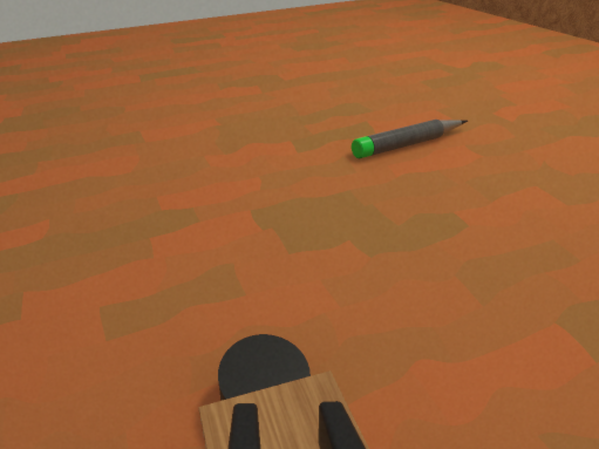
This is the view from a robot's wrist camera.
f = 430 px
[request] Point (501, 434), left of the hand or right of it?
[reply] My answer: right.
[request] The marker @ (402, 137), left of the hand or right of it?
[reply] My answer: right.
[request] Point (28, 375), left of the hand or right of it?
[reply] My answer: left.
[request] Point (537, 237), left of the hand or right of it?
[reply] My answer: right.
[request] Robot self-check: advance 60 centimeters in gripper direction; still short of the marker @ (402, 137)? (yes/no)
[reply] No
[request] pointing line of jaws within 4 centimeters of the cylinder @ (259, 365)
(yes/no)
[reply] Yes
